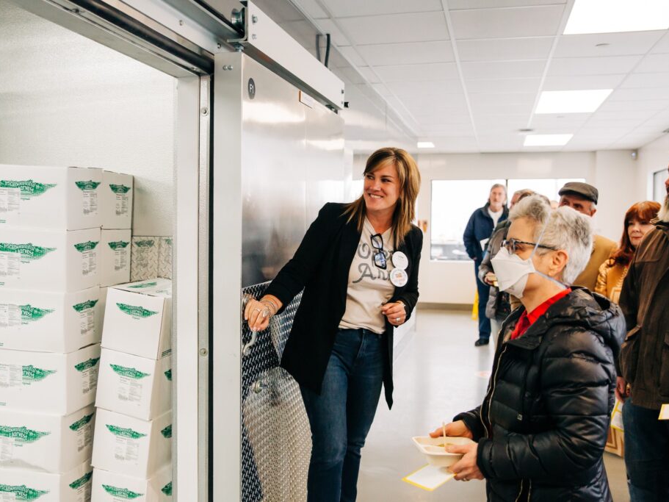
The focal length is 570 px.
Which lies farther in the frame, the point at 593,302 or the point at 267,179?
the point at 267,179

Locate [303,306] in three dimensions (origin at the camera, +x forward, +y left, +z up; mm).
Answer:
(2200, 119, -213)

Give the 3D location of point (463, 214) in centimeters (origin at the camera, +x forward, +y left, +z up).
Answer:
(1039, -236, 66)

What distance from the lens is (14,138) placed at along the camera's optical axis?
2730 millimetres

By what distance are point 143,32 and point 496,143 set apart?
8052 millimetres

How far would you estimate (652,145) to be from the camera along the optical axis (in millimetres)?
8654

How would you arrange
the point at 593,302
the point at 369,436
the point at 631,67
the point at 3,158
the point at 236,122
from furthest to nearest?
the point at 631,67 → the point at 369,436 → the point at 3,158 → the point at 236,122 → the point at 593,302

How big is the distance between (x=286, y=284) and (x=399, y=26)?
2.26m

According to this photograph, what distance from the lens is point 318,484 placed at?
2129 mm

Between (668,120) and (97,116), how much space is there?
681 centimetres

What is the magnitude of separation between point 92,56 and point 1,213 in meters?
0.84

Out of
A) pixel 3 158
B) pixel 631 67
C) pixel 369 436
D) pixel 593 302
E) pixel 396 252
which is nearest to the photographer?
pixel 593 302

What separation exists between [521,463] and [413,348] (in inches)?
213

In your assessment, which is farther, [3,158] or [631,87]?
[631,87]

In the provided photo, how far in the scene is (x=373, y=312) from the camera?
2227mm

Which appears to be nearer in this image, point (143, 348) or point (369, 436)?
point (143, 348)

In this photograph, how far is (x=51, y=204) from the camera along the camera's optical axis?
2.24 meters

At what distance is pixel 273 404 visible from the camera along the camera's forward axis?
7.68 feet

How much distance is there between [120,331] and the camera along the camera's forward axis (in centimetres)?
228

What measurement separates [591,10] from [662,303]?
6.76 feet

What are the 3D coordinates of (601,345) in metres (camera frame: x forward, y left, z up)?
(1.28, -0.61, -0.21)

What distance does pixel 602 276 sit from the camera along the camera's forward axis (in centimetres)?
313

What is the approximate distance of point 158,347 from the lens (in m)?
2.21
